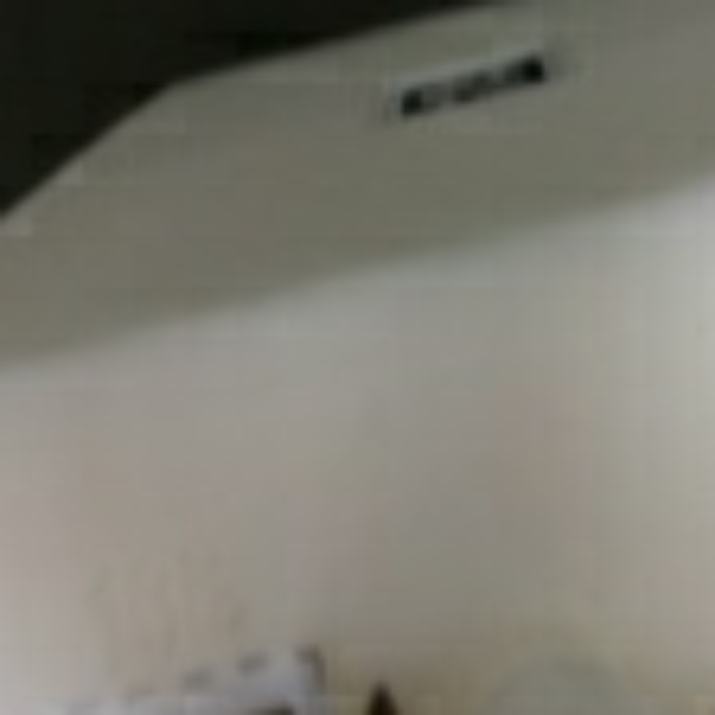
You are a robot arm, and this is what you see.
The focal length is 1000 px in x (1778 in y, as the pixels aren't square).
Q: How far from the camera would you say point (443, 15) is (inches)? Round it.
A: Approximately 8 inches
Q: Point (98, 28) is less than 22 inches from camera, true?
A: Yes
Q: Need depth of point (124, 79) from the camera. Report lengths in inches. Round it.
A: Approximately 9 inches
Q: Less than 16 inches between the lens and point (430, 15)?
A: Yes
